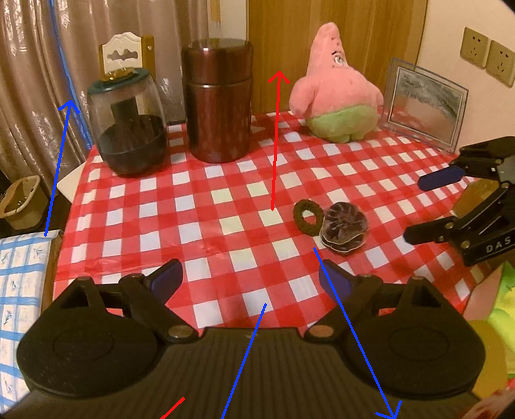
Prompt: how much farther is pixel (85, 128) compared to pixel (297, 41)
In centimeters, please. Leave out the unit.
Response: 72.3

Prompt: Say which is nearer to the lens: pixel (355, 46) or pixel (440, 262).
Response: pixel (440, 262)

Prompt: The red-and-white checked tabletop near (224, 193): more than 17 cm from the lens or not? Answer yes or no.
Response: yes

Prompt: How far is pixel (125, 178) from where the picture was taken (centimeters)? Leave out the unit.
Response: 36.5

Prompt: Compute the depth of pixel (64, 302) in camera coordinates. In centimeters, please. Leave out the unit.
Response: 6.3

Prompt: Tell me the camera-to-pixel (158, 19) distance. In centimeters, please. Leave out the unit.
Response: 85.0

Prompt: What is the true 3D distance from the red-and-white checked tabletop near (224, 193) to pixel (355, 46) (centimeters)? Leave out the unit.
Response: 45.2

